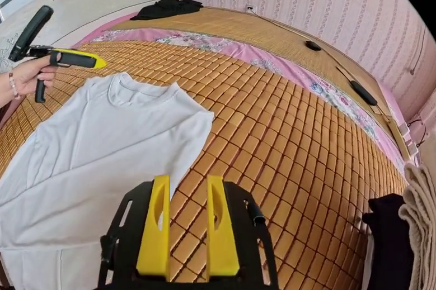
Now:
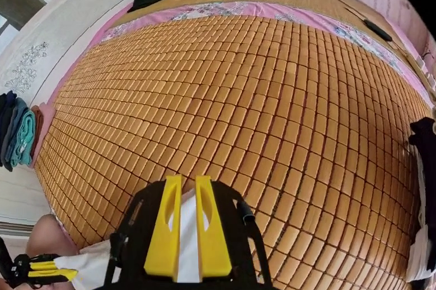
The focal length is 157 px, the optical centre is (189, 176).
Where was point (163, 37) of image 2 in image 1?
[137, 57]
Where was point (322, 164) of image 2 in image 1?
hidden
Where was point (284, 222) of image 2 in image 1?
hidden
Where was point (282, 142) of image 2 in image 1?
[190, 200]
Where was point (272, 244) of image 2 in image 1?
out of view
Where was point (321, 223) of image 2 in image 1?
out of view
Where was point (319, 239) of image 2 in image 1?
out of view
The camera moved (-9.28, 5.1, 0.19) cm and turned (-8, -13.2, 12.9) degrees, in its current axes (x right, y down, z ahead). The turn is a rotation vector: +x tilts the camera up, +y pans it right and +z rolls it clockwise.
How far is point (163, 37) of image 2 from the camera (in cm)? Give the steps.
In image 1: (137, 57)
Lens distortion: too large to triangulate
Depth ≈ 42.6 cm
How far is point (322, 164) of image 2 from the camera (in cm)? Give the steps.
In image 1: hidden, so can't triangulate
Depth ≈ 19.6 cm
